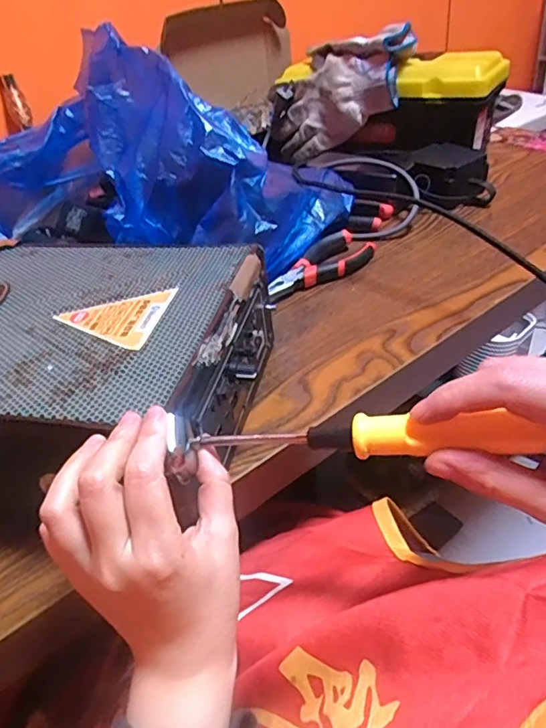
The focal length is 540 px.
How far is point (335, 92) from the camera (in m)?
0.71
